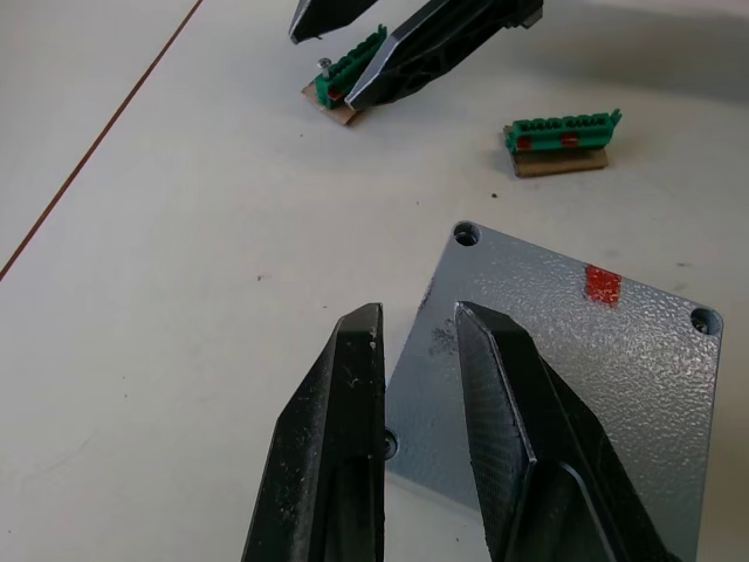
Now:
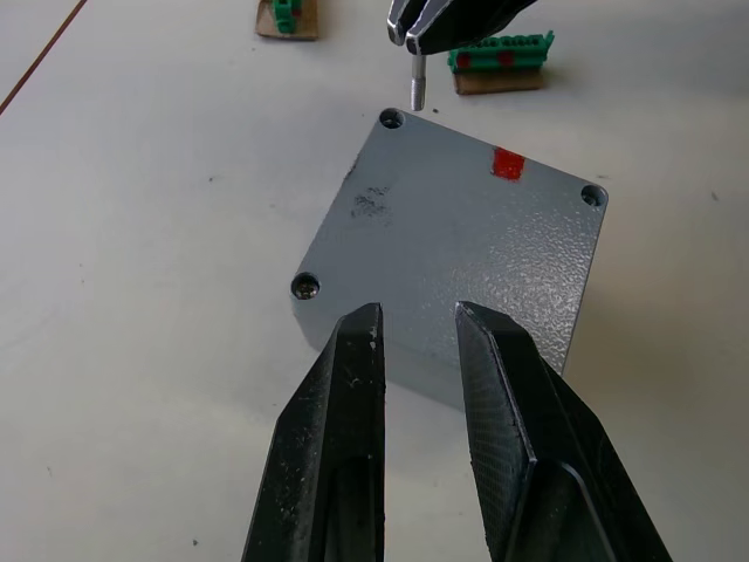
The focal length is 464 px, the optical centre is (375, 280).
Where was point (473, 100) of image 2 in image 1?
[533, 183]
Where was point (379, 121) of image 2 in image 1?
[453, 236]
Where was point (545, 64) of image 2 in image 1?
[610, 142]
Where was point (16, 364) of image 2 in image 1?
[51, 497]
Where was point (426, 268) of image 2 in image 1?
hidden
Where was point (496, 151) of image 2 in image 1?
[587, 270]
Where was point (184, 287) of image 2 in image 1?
[231, 404]
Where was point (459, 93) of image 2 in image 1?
[518, 175]
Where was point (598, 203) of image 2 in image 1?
[711, 328]
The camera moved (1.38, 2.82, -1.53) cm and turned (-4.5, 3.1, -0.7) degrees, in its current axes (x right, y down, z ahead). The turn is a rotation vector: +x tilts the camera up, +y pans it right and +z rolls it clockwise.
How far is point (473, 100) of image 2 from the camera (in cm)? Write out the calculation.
Match in image 1: (533, 183)
Lens distortion: small
With the camera's turn undone = (533, 183) rotated by (4.5, -3.1, 0.7) degrees = (510, 148)
Shift in y = 148 - 100 = 48 px
Pixels from centre = 148 - 280 = -132 px
Depth = (focal length × move down - pixels from centre × move ahead) / shift = (464 × 2.82 - (-132) × (-1.53)) / 48 = (1308.48 - 201.96) / 48 = 1106.52 / 48 = 23.1 cm
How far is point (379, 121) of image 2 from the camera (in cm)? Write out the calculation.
Match in image 1: (453, 236)
Lens distortion: small
With the camera's turn undone = (453, 236) rotated by (4.5, -3.1, 0.7) degrees = (429, 200)
Shift in y = 200 - 121 = 79 px
Pixels from centre = 200 - 280 = -80 px
Depth = (focal length × move down - pixels from centre × move ahead) / shift = (464 × 2.82 - (-80) × (-1.53)) / 79 = (1308.48 - 122.4) / 79 = 1186.08 / 79 = 15.0 cm
